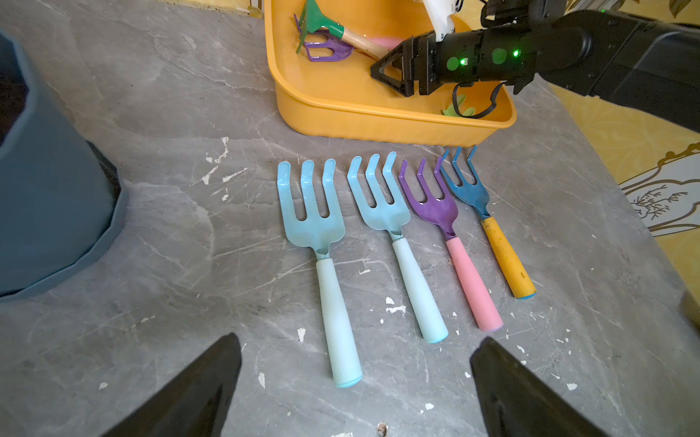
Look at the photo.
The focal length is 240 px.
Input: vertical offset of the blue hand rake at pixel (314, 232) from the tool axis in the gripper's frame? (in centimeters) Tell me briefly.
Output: Move 4.8 cm down.
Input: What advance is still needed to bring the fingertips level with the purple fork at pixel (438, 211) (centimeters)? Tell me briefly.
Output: Estimated 22.8 cm.
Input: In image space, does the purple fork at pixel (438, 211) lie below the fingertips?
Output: No.
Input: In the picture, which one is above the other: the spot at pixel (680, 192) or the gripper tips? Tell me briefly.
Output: In the picture, the spot at pixel (680, 192) is above the gripper tips.
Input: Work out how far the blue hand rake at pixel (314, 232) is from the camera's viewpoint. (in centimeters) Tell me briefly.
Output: It's about 26.0 cm away.
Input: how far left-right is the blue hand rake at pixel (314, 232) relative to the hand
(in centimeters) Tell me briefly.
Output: It's 3.9 cm left.
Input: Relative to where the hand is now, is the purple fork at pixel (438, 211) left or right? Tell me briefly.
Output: Confirmed: right.
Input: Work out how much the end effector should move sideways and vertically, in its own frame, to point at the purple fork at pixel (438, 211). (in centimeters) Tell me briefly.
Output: The gripper should go 11.6 cm right and 5.9 cm down.
